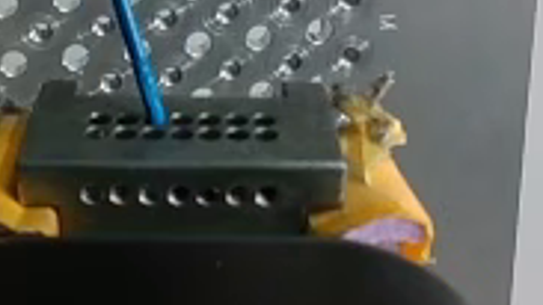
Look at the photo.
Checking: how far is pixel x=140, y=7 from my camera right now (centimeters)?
30.6

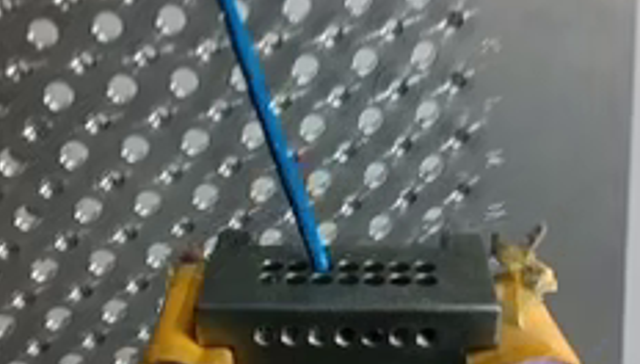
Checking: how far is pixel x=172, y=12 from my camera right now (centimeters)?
29.8

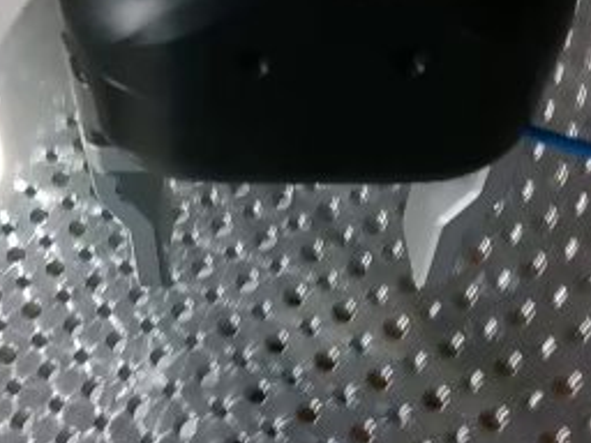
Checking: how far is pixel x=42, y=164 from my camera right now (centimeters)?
31.6

